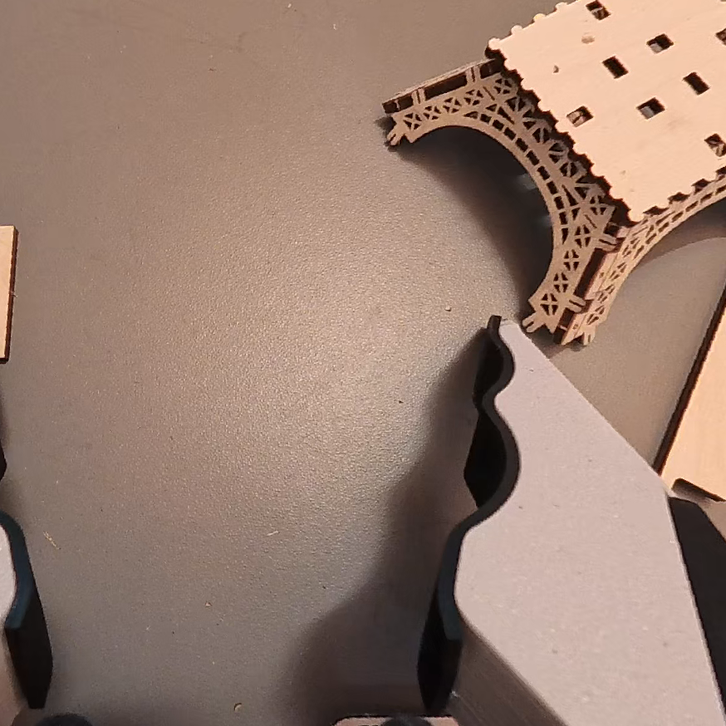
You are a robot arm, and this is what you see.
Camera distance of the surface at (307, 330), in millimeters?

approx. 152 mm

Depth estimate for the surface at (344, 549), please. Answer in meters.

approx. 0.141 m

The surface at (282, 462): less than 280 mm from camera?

yes

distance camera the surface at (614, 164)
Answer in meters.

approx. 0.139 m

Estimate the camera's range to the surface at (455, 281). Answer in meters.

approx. 0.161 m

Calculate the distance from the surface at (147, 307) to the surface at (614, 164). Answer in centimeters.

approx. 9.9 cm

